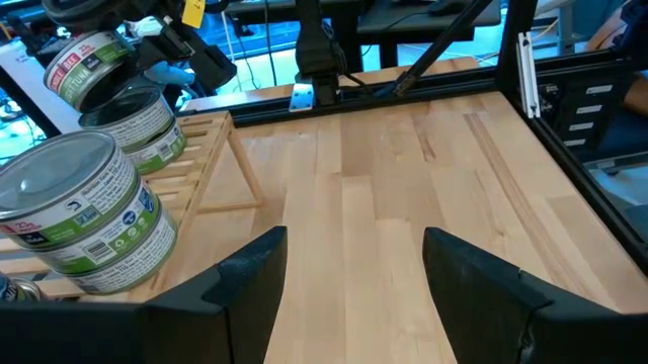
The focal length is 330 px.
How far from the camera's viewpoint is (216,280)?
0.222 feet

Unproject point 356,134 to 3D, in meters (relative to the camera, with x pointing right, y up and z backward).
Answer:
(0.057, 0.096, -0.623)

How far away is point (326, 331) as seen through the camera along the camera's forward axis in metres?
0.364

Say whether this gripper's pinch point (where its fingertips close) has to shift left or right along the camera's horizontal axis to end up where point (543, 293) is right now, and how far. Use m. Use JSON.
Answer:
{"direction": "right", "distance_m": 0.032}

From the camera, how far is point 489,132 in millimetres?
564

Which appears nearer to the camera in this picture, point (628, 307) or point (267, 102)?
point (628, 307)

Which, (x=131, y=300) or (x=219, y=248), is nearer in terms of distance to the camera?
(x=131, y=300)

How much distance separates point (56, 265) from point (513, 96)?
0.716 meters

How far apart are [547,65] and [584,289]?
1.715 feet

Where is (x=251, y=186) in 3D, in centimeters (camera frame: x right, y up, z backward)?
(-11.6, -0.2, -50.2)

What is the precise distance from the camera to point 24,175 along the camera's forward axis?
0.205 metres

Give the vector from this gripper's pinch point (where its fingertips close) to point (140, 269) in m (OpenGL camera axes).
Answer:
(-0.149, -0.044, -0.132)

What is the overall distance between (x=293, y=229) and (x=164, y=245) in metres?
0.238

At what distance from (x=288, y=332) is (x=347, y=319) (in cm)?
6.9

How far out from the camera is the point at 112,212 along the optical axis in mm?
211

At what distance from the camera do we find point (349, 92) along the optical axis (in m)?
0.713

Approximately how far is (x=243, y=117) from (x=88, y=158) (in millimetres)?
531

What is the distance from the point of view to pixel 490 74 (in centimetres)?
68.9

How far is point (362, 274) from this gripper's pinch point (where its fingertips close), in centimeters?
31.3

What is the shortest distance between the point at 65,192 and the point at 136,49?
0.189 metres

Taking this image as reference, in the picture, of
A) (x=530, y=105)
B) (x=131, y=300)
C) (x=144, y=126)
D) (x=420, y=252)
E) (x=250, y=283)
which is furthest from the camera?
(x=530, y=105)

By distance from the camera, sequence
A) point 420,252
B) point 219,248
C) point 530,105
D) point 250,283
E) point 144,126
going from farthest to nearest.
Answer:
point 530,105 → point 219,248 → point 420,252 → point 144,126 → point 250,283

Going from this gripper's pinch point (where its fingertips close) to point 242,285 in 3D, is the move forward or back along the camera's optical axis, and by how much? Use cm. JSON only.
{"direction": "back", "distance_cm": 4.3}

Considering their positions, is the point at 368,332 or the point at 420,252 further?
the point at 420,252

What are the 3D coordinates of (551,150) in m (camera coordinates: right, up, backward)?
(0.358, 0.056, -0.518)

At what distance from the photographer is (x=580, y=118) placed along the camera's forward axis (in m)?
0.686

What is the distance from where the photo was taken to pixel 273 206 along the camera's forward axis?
0.522 metres
